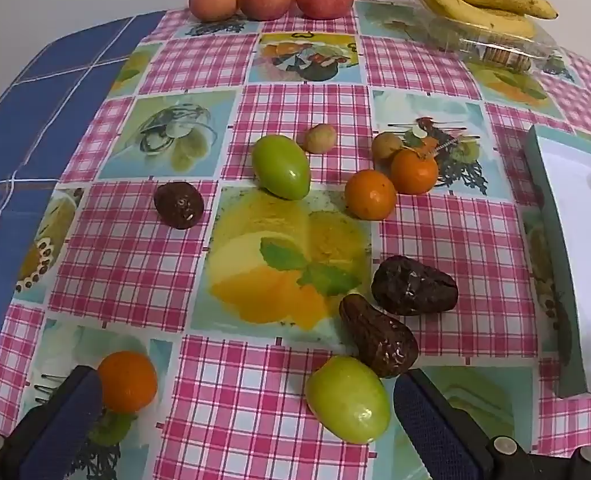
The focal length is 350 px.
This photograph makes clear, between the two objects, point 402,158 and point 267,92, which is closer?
point 402,158

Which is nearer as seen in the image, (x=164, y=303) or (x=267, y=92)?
(x=164, y=303)

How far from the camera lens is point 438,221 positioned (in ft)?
0.808

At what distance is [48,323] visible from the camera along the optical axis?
213 millimetres

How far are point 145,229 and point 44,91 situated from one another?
0.359 m

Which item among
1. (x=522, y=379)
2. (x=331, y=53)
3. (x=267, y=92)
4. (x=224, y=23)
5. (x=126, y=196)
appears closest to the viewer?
(x=522, y=379)

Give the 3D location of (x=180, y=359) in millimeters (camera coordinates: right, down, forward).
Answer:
(-71, 75, 202)

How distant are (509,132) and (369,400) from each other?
0.288 metres

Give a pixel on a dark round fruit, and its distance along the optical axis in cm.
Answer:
[180, 205], 22.7 cm

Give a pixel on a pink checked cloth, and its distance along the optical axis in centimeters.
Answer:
[257,424], 18.1 centimeters

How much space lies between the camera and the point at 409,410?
0.296ft

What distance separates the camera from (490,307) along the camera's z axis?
212mm

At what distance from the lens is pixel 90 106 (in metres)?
0.343

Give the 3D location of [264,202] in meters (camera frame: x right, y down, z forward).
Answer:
(-0.023, -0.028, 0.258)

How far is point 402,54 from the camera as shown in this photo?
0.351m

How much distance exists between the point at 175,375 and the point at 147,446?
5.0cm

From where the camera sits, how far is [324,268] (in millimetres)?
231

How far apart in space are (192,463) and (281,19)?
50.3cm

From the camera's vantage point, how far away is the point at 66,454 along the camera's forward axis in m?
0.063
